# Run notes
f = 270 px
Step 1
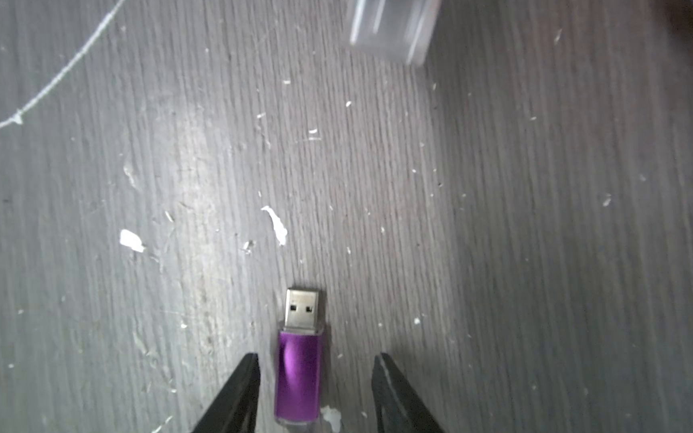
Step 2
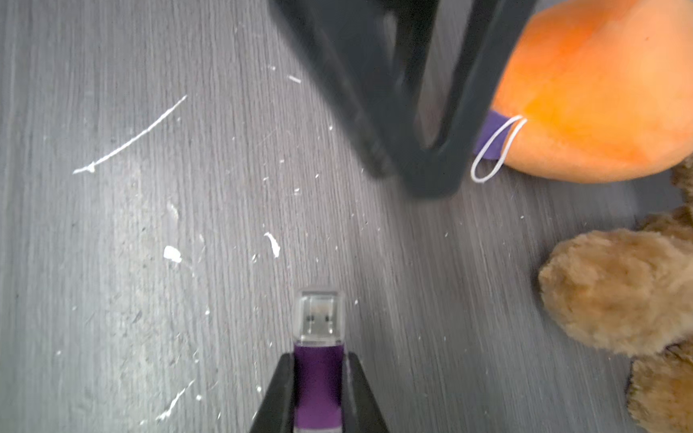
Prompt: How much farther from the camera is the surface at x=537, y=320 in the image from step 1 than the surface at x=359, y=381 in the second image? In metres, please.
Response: 0.028 meters.

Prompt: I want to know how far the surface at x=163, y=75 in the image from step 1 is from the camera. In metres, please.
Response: About 0.103 meters.

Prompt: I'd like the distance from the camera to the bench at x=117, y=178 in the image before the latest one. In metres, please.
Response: About 0.102 meters.

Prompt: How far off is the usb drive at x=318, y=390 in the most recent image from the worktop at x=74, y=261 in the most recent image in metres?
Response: About 0.156 meters.

